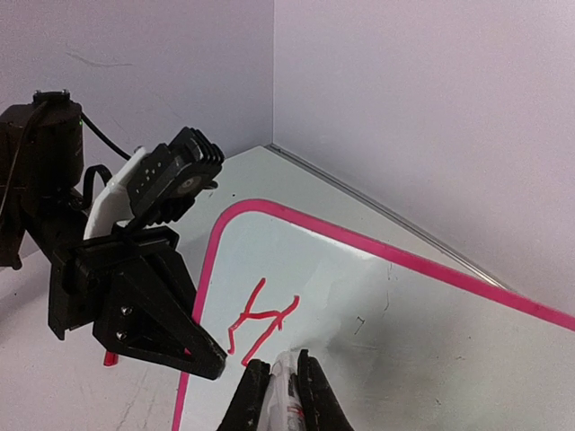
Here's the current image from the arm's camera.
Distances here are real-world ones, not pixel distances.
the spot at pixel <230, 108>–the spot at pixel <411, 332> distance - 61.2cm.
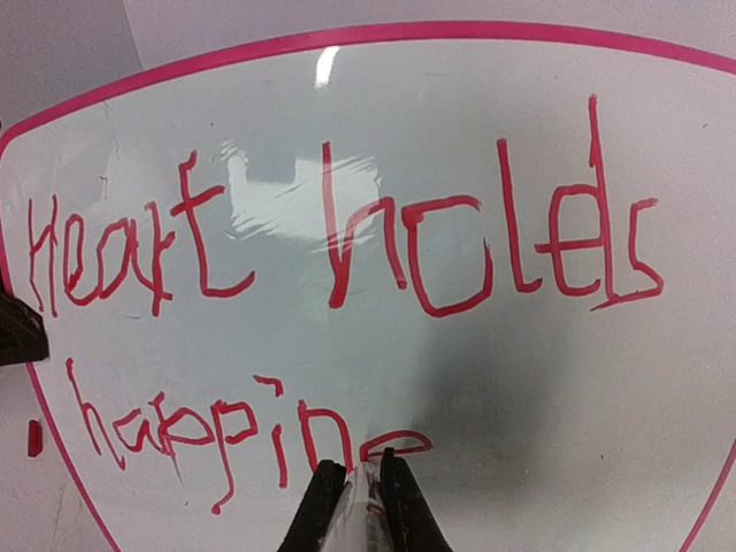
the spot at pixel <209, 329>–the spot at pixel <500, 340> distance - 9.6cm.
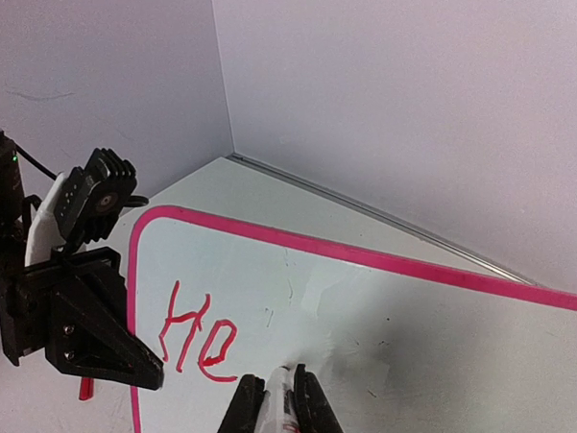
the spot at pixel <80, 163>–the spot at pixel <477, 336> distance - 60.8cm.
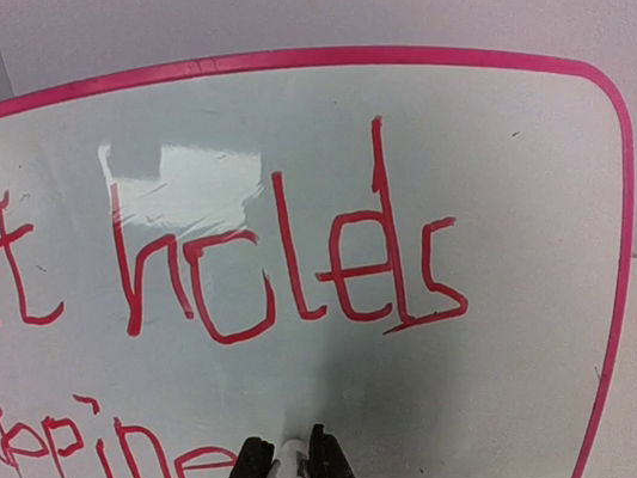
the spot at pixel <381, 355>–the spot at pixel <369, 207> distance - 4.8cm.
